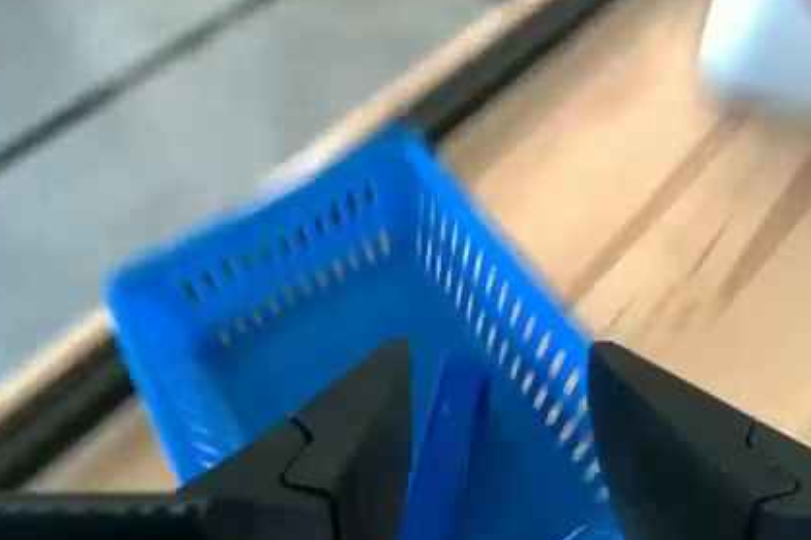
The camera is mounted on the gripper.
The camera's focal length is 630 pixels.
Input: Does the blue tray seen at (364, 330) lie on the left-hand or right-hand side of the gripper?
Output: left
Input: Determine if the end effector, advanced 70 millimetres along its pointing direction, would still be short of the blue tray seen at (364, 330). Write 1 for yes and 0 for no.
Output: 1
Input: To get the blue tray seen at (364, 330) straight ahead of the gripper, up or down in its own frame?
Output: down
